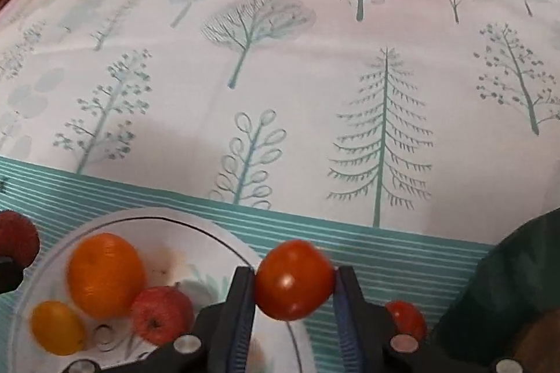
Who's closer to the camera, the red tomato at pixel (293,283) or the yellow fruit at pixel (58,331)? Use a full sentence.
Comparing the red tomato at pixel (293,283) with the yellow fruit at pixel (58,331), the nearer to the camera is the red tomato.
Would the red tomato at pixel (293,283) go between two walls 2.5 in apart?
yes
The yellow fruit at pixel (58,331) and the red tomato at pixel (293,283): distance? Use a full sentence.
A string stretched from the yellow fruit at pixel (58,331) to the red tomato at pixel (293,283) would measure 5.5 in.
